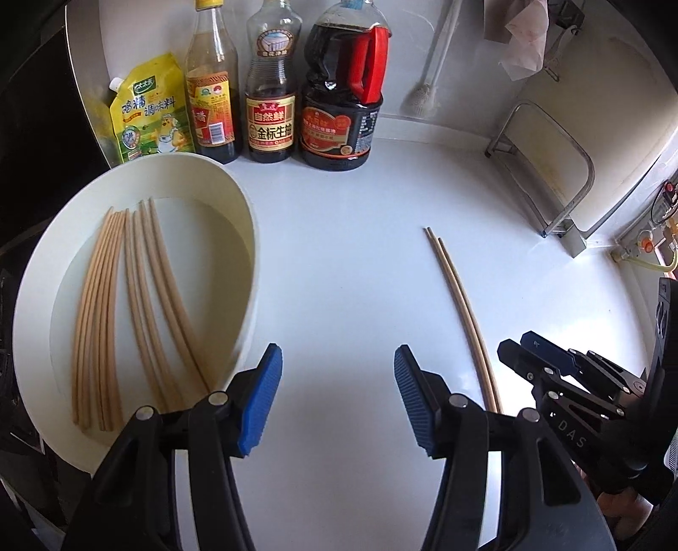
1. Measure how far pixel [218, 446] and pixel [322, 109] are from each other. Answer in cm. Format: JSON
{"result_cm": 30.5}
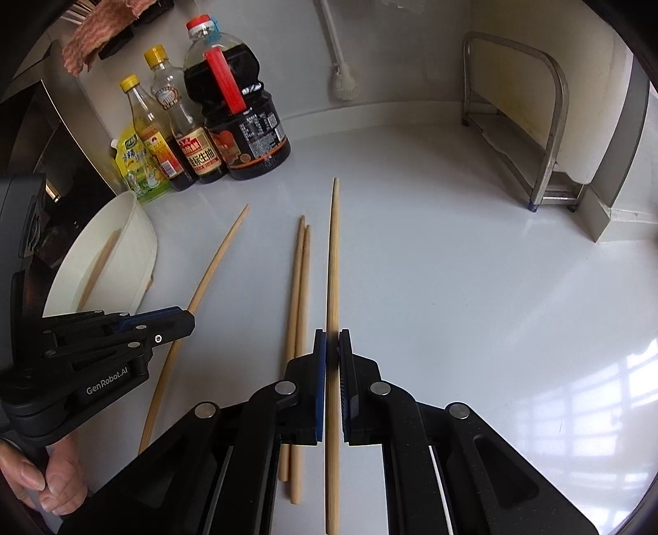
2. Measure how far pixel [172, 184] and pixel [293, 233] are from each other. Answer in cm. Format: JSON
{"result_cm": 30.6}
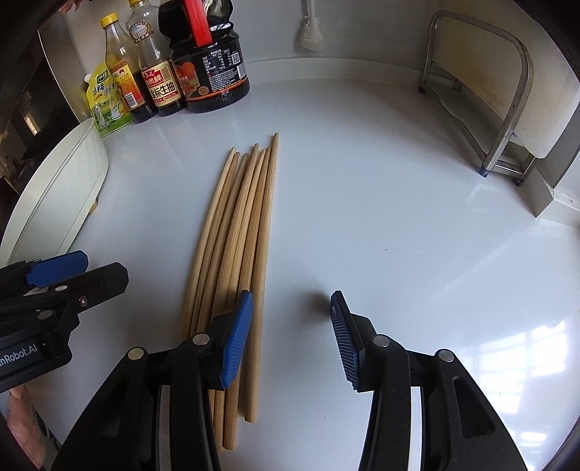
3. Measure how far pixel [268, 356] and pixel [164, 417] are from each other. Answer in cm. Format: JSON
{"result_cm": 8.8}
